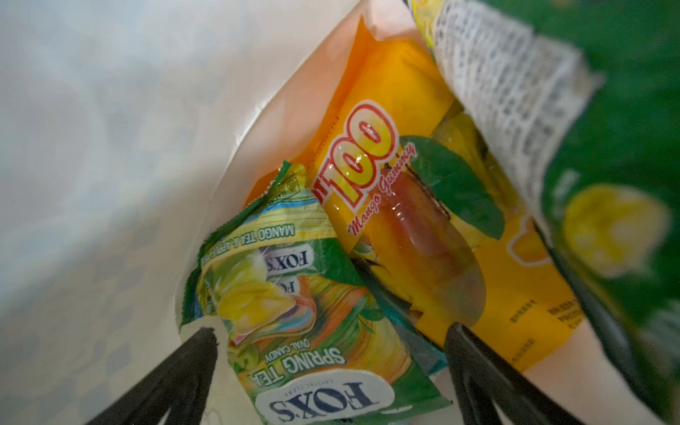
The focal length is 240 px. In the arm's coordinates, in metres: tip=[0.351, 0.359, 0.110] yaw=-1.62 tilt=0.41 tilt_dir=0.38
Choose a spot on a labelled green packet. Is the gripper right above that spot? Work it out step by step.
Labelled green packet: pixel (322, 362)
Going straight down, the gripper lands at: (343, 301)
Offset right in the picture ≈ -0.012 m
Offset up in the picture ≈ -0.038 m
Picture right, in the arm's axes = (cos(yaw), sin(yaw)) = (cos(-1.62), sin(-1.62)) = (-0.049, -0.999)
Picture up, in the arm's axes = (-sin(yaw), cos(yaw)) = (0.999, -0.049)
Move = offset right * picture right + offset up * picture up = -0.012 * (-0.049, -0.999) + (-0.038) * (0.999, -0.049) = (-0.037, 0.014) m
Goal = tip + move = (0.351, 0.359) + (-0.037, 0.014) = (0.314, 0.373) m
Length of the move = sqrt((-0.037)^2 + 0.014^2) = 0.040 m
Lined up (within 0.02 m)? 0.040 >= 0.02, so no
